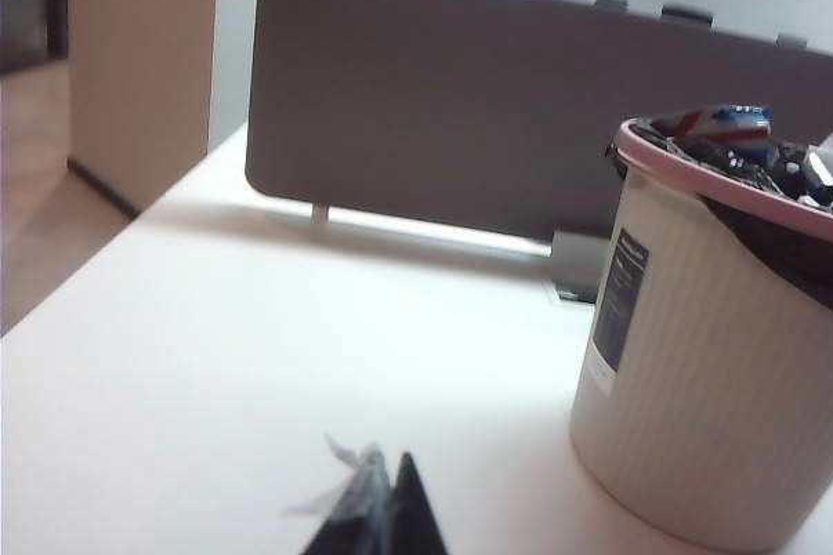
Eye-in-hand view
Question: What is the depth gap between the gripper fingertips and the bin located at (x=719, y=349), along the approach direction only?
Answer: Around 24.1 cm to go.

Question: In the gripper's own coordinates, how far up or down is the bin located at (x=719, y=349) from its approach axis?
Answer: It's 17.7 cm down in the gripper's frame.

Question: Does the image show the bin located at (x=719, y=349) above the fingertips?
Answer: Yes.

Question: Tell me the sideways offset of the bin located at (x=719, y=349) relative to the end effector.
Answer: Around 17.1 cm right.

